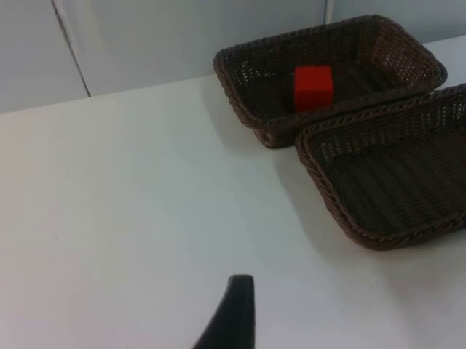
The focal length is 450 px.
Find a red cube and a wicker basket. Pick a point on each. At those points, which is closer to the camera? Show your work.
Red cube: pixel (313, 80), depth ≈ 61.0 cm
Wicker basket: pixel (381, 65), depth ≈ 70.2 cm
Depths: 61.0 < 70.2
Closer: red cube
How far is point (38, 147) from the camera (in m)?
0.66
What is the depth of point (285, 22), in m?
0.72
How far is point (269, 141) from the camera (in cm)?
60.7
